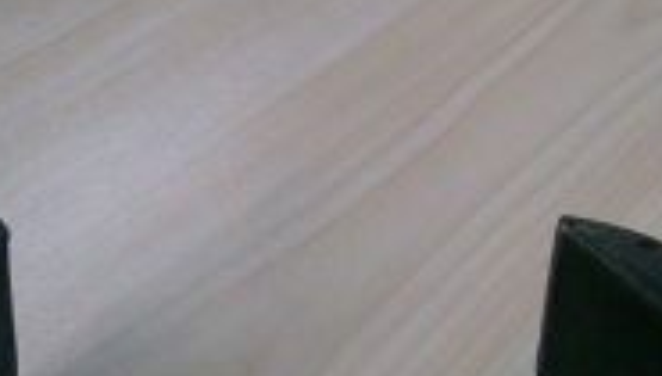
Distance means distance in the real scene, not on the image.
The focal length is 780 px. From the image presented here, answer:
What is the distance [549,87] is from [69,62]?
11.2cm

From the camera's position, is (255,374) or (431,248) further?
(431,248)

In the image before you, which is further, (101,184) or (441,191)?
(441,191)

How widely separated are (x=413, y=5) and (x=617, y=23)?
5.8cm

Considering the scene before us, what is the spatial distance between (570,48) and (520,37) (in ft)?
0.04

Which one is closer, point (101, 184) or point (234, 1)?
point (101, 184)

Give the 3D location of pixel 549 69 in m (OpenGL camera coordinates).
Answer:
(0.051, 0.028, -0.198)

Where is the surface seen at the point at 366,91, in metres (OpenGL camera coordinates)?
(0.007, 0.021, -0.175)

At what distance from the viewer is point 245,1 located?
0.574ft

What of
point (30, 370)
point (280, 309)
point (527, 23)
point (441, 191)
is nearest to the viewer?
point (30, 370)

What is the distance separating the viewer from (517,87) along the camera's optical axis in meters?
0.19

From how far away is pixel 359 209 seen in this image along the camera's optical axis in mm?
160

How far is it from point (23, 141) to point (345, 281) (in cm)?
6.7

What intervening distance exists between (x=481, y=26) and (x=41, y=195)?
11.4 centimetres

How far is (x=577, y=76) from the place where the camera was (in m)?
0.20

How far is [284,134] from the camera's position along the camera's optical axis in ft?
0.53

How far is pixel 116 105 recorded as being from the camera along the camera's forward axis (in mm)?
151

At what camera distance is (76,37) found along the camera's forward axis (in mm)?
155

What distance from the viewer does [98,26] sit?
0.16 meters

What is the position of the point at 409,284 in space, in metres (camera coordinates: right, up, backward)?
(0.015, -0.019, -0.156)

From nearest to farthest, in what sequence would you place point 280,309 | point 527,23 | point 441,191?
1. point 280,309
2. point 441,191
3. point 527,23

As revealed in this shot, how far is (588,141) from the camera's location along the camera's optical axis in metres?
0.19
